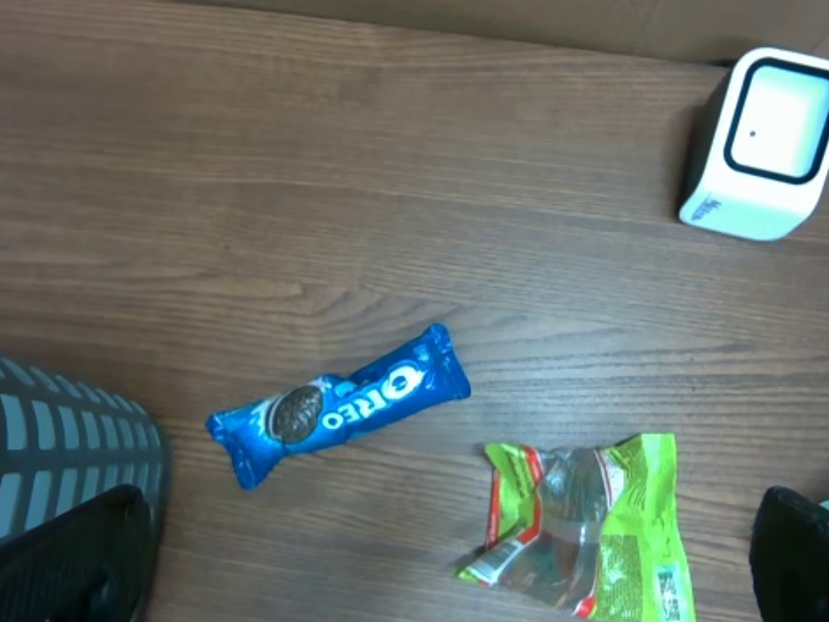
Q1. sideways move needed to align with the small barcode at pixel (501, 554) in centimeters? Just the number. Count left as positive.
A1. -4.0

Q2. Is the packet at pixel (583, 550) positioned less than 80 centimeters from the arm's fingertips?
A2. yes

Q3. How far does the camera sit from the small barcode at pixel (501, 554) in centimeters? Just the number.
A3. 40.1

Q4. Please tell me how far I should go up or down in the tool frame to center on the small barcode at pixel (501, 554). (in centimeters) Just the number. Use signs: + is up.
A4. -25.4

